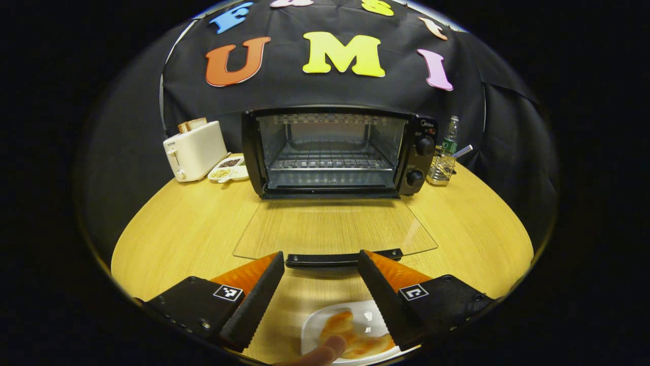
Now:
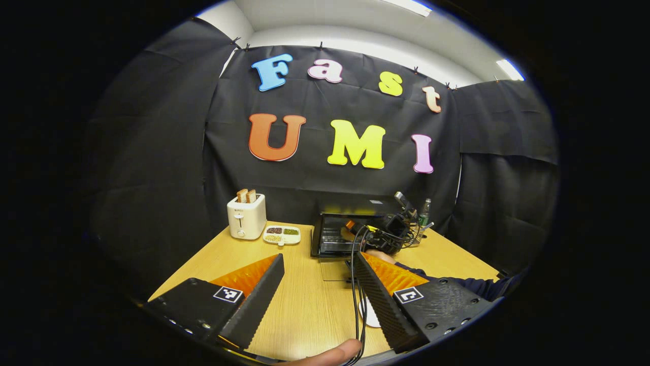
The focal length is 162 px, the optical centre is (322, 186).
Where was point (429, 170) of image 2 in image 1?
[448, 87]
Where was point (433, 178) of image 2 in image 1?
[453, 100]
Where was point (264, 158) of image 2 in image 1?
[223, 84]
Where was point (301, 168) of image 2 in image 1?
[269, 83]
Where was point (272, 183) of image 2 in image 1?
[235, 109]
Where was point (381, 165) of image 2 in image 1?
[380, 73]
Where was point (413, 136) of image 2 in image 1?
[419, 50]
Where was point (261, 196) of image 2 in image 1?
[208, 124]
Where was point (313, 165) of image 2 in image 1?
[284, 77]
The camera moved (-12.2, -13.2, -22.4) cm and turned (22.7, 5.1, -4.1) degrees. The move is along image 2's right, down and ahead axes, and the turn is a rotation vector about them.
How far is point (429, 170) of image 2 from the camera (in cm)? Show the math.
Same point in image 1: (448, 87)
Lens distortion: too large to triangulate
Depth by eye ~ 87.9 cm
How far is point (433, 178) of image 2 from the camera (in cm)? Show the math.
Same point in image 1: (453, 100)
Lens distortion: too large to triangulate
Depth by eye ~ 89.6 cm
